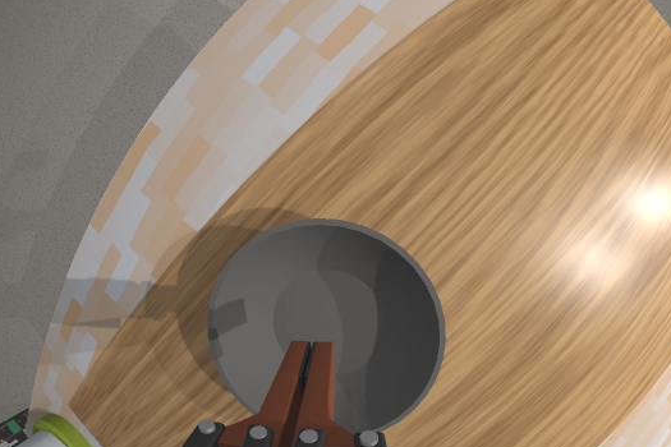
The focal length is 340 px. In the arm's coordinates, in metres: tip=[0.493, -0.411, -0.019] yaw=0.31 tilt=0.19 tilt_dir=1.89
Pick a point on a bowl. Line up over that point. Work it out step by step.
Bowl: pixel (336, 304)
Where the gripper would land: (328, 316)
Error right in the image ≈ 0.004 m
Error up in the image ≈ 0.007 m
Image right, in the arm's axes = (cos(yaw), sin(yaw)) = (cos(0.31), sin(0.31)) = (0.952, 0.305)
Image up, in the arm's axes = (-sin(yaw), cos(yaw)) = (-0.305, 0.952)
Move = error right × image right + error up × image up = 0.004 × (0.952, 0.305) + 0.007 × (-0.305, 0.952) = (0.002, 0.008) m
Goal = tip + move = (0.493, -0.411) + (0.002, 0.008) = (0.495, -0.403) m
Distance to move = √(0.002² + 0.008²) = 0.008 m
Lined up already (within 0.02 m)? 0.008 < 0.02, so yes
